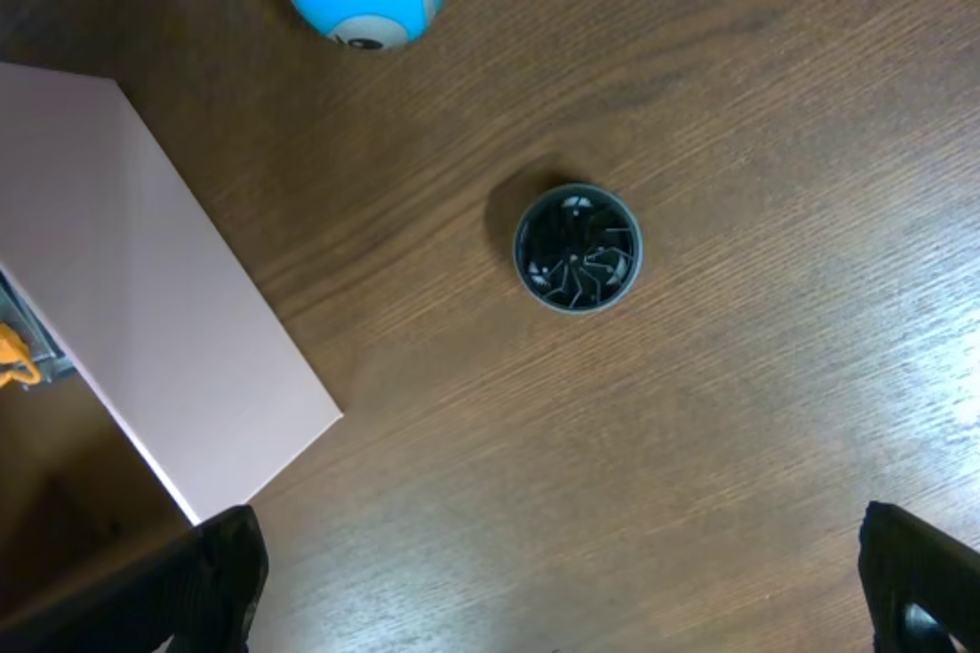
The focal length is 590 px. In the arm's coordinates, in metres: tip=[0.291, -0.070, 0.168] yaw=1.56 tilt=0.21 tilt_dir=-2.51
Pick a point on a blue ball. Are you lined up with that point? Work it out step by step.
Blue ball: at (380, 33)
Spot straight below the gripper: (595, 311)
Offset right in the image ≈ -0.078 m
Offset up in the image ≈ 0.104 m
Image right, in the arm's axes = (cos(yaw), sin(yaw)) = (cos(1.56), sin(1.56)) = (0.011, 1.000)
Image up, in the arm's axes = (-sin(yaw), cos(yaw)) = (-1.000, 0.011)
Move = offset right × image right + offset up × image up = -0.078 × (0.011, 1.000) + 0.104 × (-1.000, 0.011) = (-0.105, -0.077) m
Target = tip + move = (0.291, -0.070) + (-0.105, -0.077) = (0.186, -0.147) m
Length of the move = √((-0.105)² + (-0.077)²) = 0.130 m
Lined up (within 0.02 m)? 0.130 ≥ 0.02, so no
